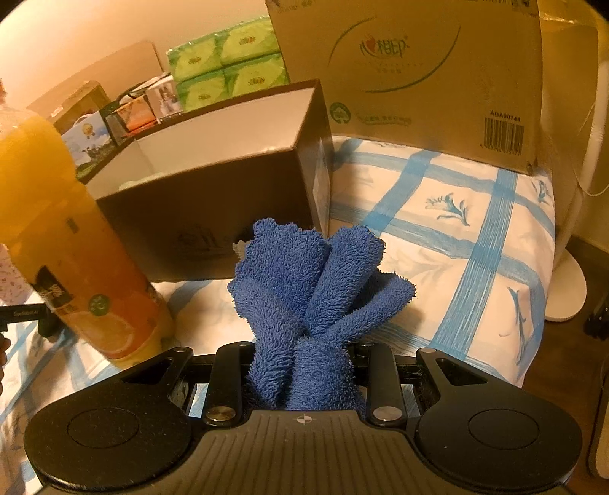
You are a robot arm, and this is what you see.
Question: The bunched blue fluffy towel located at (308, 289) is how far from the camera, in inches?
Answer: 4.8

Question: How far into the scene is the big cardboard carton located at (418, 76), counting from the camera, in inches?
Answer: 11.3

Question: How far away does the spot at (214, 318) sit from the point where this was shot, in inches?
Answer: 9.5

